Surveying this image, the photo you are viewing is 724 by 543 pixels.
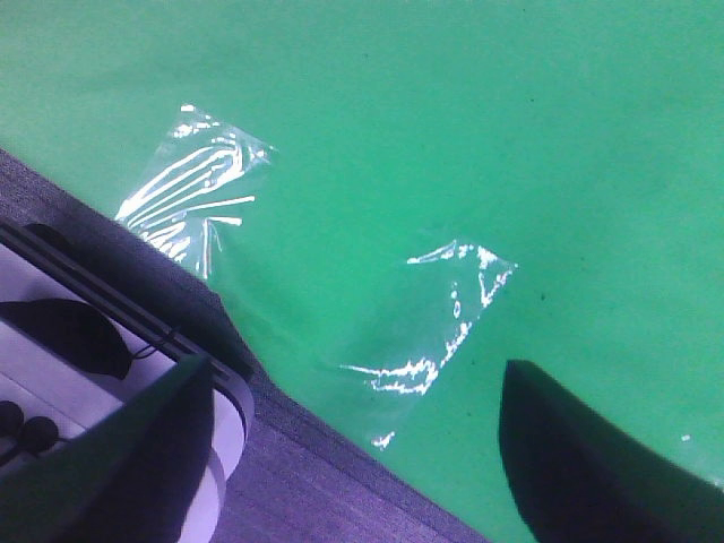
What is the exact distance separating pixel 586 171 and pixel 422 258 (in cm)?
10.6

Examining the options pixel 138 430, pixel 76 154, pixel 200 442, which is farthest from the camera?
pixel 76 154

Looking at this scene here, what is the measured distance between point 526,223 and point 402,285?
0.079 metres

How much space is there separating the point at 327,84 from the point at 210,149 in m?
0.072

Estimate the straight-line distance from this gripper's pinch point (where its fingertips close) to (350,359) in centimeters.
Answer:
19.1

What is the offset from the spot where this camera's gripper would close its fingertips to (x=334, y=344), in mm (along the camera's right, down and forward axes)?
(-15, 20, 188)

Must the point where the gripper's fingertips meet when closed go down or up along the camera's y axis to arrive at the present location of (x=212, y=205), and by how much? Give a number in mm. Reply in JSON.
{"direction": "up", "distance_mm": 56}

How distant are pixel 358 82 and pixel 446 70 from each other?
0.050 meters

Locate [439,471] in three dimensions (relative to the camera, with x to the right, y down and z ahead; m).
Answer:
(0.042, 0.121, 0.313)

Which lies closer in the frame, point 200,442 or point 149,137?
point 200,442

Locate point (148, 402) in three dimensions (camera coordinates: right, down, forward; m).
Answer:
(-0.034, 0.024, 0.090)

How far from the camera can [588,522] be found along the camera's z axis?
0.293 feet

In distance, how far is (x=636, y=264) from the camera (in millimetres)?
325

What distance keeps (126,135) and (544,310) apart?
0.247m

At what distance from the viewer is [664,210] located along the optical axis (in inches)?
12.88

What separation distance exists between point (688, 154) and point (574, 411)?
0.286 m

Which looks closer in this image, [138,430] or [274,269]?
[138,430]

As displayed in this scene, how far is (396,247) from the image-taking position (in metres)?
0.312

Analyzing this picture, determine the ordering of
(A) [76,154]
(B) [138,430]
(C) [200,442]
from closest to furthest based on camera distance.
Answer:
1. (B) [138,430]
2. (C) [200,442]
3. (A) [76,154]

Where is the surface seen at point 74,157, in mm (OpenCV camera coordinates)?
(-151, -49, 298)

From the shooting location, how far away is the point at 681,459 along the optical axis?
32.6 centimetres

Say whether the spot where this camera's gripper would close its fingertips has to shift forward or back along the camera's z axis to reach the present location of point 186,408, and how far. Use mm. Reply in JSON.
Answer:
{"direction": "back", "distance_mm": 27}

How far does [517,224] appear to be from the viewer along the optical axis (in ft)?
1.045

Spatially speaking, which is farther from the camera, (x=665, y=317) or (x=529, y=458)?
(x=665, y=317)

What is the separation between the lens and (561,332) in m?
0.320

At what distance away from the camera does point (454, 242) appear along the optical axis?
315 mm

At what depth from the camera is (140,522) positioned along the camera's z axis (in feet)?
0.246
